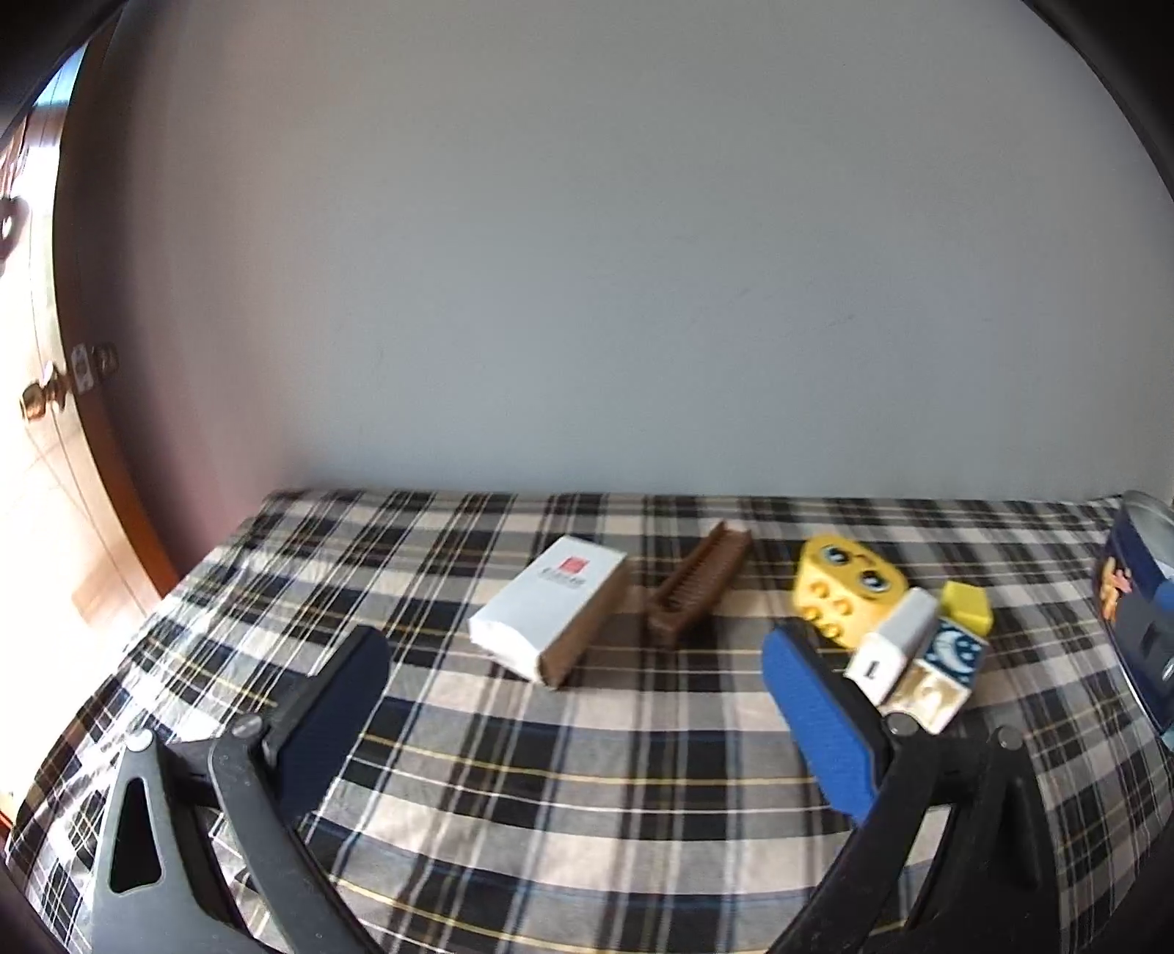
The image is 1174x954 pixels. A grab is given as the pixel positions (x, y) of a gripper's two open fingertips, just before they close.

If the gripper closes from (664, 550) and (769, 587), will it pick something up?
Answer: Yes

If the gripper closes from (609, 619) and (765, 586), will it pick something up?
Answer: No

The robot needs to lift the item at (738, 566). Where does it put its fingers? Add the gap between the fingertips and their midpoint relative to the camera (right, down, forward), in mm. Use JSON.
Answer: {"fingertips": [[665, 569], [742, 600]], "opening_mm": 48, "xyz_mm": [69, 45, 233]}

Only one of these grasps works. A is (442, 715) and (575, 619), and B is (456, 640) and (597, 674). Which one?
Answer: B

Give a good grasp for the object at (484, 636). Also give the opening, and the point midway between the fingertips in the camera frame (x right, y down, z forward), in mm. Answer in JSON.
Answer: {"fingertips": [[532, 695], [638, 578]], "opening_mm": 90, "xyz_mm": [8, 61, 208]}

